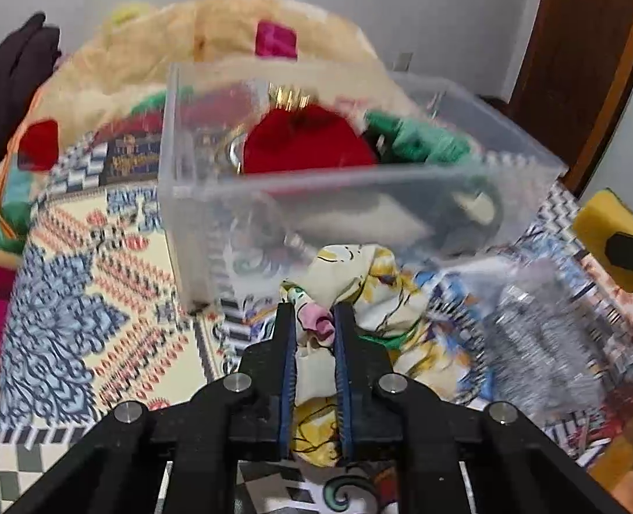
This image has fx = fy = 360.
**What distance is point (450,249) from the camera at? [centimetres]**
It's 22.9 centimetres away.

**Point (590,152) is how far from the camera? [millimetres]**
Somewhere near 980 millimetres.

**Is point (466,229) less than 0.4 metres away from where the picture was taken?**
yes

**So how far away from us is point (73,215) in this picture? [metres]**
About 0.207 metres from the camera.

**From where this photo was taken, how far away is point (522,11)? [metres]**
About 1.524 metres from the camera.

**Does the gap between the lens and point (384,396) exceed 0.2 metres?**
no

